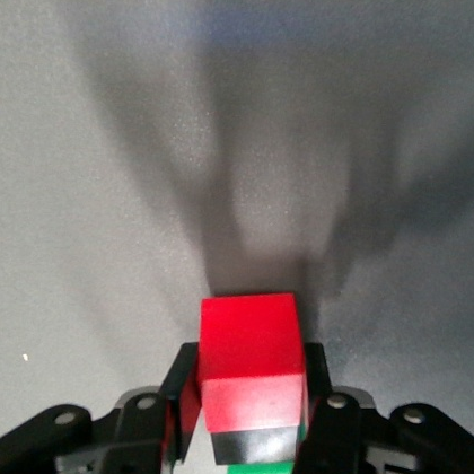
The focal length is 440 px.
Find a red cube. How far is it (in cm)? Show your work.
Pixel: (248, 342)
Edges: (245, 296), (255, 429)
Span in pixels = sqrt((255 - 245)**2 + (429 - 296)**2) = 133 px
Physical span ~ 4.7 cm
Depth = focal length * physical span / span in pixels = 440 * 4.7 / 133 = 15.5 cm
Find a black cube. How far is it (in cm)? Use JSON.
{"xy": [257, 444], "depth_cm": 18.1}
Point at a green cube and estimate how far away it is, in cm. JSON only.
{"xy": [264, 473], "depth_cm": 18.8}
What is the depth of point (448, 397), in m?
0.213
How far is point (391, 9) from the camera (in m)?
0.115
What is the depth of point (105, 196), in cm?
14.9
